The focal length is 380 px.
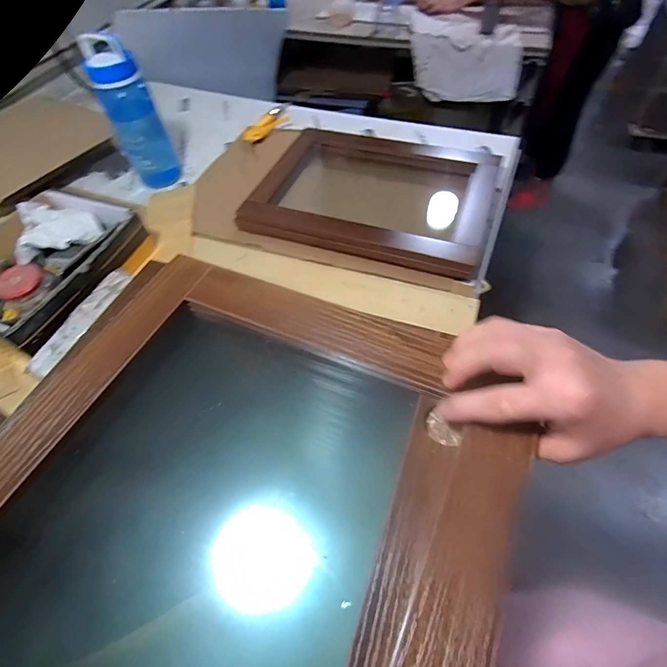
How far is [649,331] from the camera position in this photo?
1.678m

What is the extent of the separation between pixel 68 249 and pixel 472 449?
30.86 inches

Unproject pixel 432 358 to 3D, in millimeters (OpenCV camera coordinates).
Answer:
(75, 19, 292)

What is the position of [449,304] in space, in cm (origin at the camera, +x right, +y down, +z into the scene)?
(19.7, -5.0, 65.4)

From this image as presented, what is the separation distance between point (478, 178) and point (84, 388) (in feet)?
2.678

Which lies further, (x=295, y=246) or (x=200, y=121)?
(x=200, y=121)

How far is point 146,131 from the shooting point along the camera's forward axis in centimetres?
84.0

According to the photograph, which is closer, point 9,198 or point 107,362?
point 107,362

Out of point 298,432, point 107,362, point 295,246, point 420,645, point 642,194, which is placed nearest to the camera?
point 420,645

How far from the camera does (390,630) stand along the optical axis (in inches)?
8.34

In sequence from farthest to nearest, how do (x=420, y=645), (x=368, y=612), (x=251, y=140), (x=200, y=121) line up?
(x=200, y=121)
(x=251, y=140)
(x=368, y=612)
(x=420, y=645)

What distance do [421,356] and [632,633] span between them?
30.1 centimetres

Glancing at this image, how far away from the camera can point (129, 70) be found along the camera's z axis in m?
0.766

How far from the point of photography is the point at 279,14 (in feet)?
4.637

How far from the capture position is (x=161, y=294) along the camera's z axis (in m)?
0.353

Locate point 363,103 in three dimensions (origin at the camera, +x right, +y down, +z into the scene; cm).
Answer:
(13.5, -102.1, 170.2)

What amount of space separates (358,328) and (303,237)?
493 millimetres

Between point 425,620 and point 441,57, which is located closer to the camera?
point 425,620

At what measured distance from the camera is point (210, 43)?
1.407 m

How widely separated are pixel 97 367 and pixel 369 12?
67.84 inches

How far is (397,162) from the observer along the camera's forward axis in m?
0.919

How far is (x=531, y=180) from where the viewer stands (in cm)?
204.2

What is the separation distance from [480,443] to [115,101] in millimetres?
937
